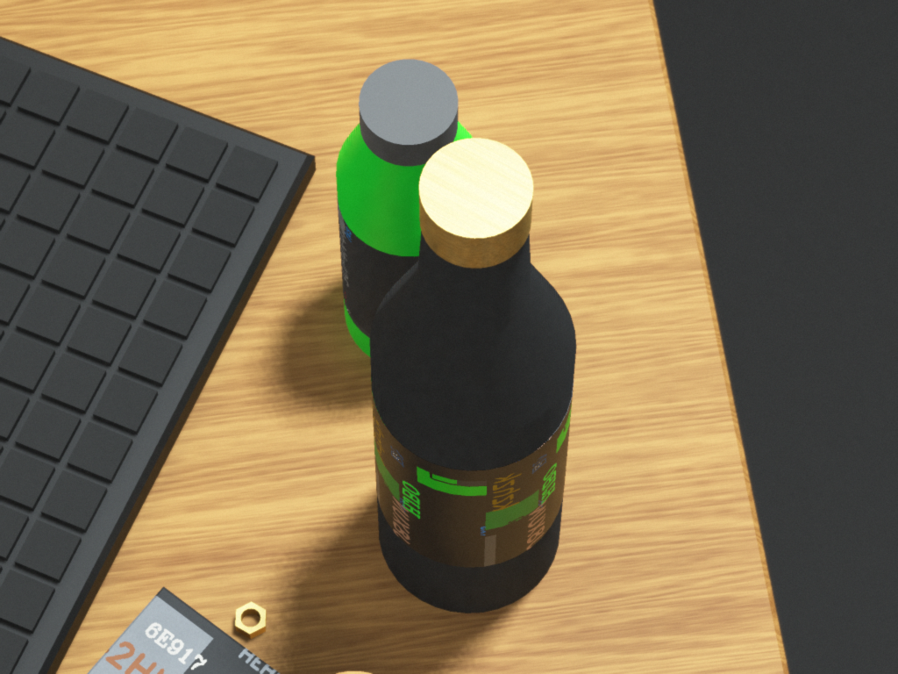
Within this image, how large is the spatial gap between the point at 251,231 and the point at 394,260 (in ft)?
0.308

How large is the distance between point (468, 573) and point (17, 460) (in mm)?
156

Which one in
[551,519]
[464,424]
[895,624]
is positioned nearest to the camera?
[464,424]

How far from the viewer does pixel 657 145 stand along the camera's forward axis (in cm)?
108.3

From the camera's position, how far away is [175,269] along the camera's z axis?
3.418 ft

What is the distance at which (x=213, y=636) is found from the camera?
0.973 metres

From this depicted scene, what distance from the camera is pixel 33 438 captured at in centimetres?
101.4

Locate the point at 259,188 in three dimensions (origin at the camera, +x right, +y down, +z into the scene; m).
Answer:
(-0.065, -0.051, 1.056)

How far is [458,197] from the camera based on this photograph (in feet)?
2.658

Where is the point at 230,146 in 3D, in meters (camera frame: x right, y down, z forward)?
(-0.076, -0.066, 1.066)

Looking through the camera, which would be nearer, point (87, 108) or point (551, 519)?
point (551, 519)

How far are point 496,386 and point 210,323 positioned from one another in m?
0.193

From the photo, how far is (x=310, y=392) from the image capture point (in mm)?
1040

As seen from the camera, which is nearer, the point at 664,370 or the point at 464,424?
the point at 464,424

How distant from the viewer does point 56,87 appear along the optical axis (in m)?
1.073

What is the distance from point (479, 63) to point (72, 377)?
190mm

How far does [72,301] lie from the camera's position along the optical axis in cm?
103.6

